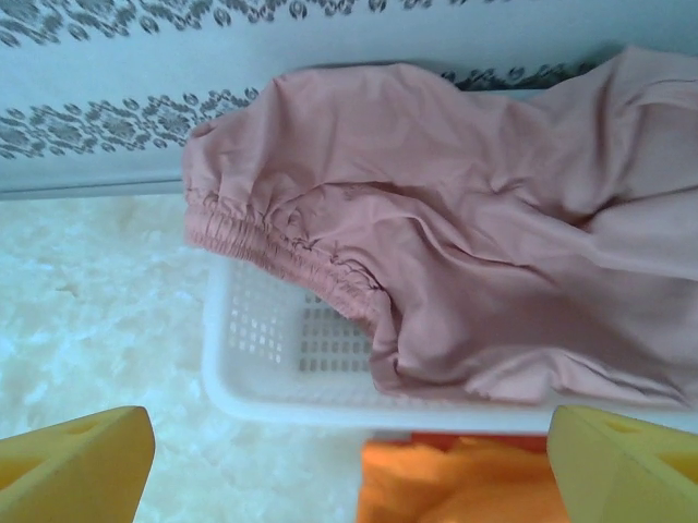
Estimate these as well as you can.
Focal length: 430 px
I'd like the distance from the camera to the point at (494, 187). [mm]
348 mm.
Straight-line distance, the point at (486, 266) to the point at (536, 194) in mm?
70 mm.
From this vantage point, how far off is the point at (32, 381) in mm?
411 mm.
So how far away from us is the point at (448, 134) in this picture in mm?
342 mm.
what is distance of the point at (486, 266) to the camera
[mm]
362 mm.
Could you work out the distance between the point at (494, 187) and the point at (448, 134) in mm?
57 mm.
